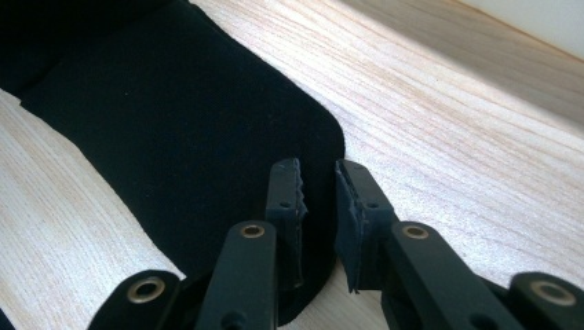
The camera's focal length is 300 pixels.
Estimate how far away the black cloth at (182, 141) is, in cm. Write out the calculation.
Physical size ~ 7.9 cm
Edges: (124, 200), (262, 62)
Apparent size = sqrt((262 - 124)**2 + (200 - 62)**2) = 195 px
Depth = focal length * physical size / apparent size = 300 * 7.9 / 195 = 12.2 cm
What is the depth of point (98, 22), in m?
0.140
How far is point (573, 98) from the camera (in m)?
0.107
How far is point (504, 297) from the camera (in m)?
0.055
